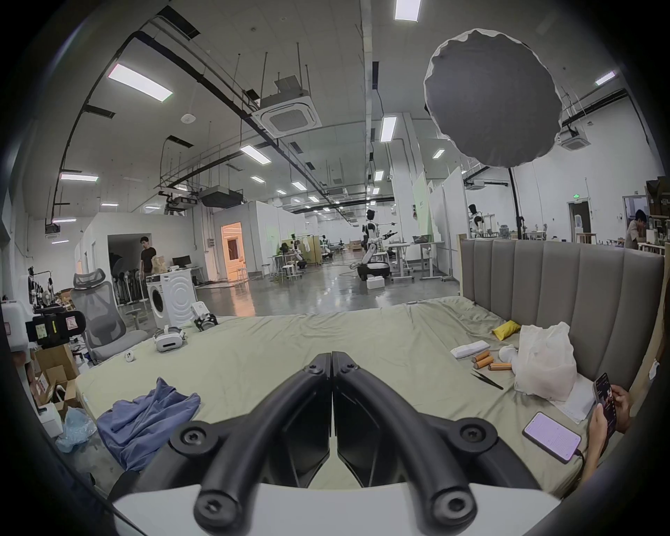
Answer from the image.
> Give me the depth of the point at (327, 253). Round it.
7.5 metres, roughly.
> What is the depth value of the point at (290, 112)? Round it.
About 2.7 metres.
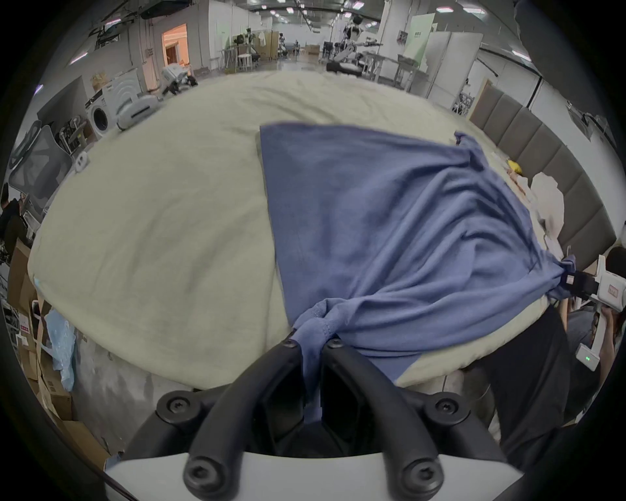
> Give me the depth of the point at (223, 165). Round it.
0.2 metres, roughly.
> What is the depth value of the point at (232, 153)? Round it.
About 0.2 metres.
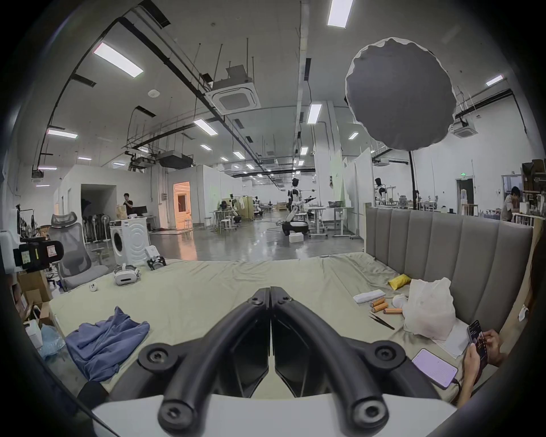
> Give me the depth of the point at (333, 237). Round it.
3.8 metres, roughly.
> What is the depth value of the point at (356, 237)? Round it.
About 3.4 metres.
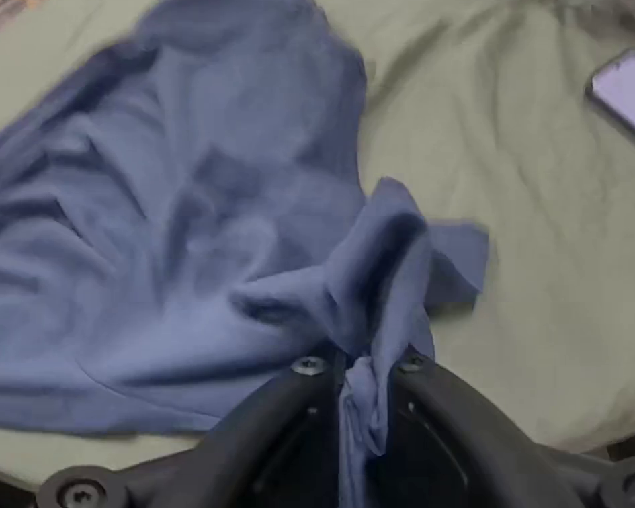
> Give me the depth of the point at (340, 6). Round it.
0.3 metres, roughly.
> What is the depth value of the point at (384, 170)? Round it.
About 0.2 metres.
